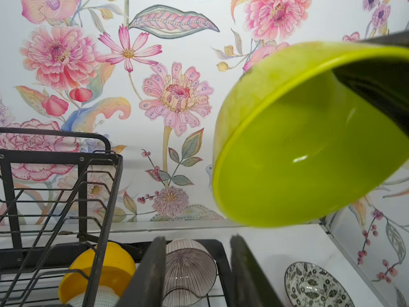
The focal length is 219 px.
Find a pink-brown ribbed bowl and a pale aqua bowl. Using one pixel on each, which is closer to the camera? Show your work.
Pink-brown ribbed bowl: pixel (189, 270), depth ≈ 40.0 cm
Pale aqua bowl: pixel (105, 301), depth ≈ 26.8 cm
Comparison: 26.8 < 40.0
Answer: pale aqua bowl
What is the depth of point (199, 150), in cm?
52.2
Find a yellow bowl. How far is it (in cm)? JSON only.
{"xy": [118, 264], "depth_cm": 31.5}
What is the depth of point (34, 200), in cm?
47.9
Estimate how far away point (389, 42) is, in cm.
9.5
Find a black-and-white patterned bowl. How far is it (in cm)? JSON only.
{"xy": [319, 294], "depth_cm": 41.9}
